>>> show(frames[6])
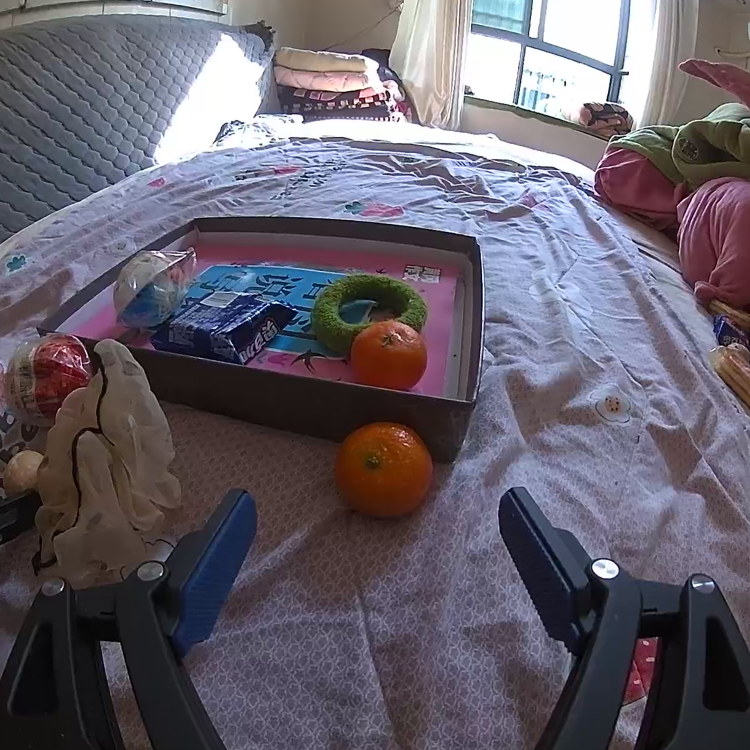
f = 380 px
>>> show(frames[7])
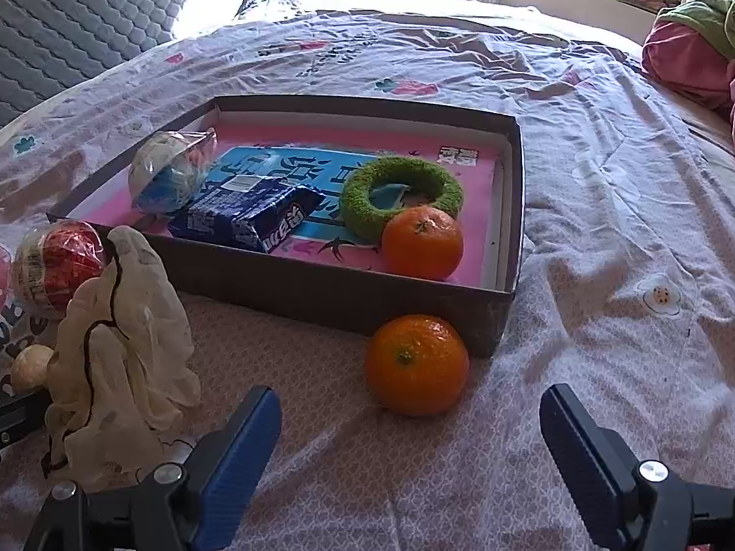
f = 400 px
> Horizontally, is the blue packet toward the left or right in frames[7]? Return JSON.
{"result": "left"}
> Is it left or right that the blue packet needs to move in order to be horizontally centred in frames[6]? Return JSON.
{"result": "right"}
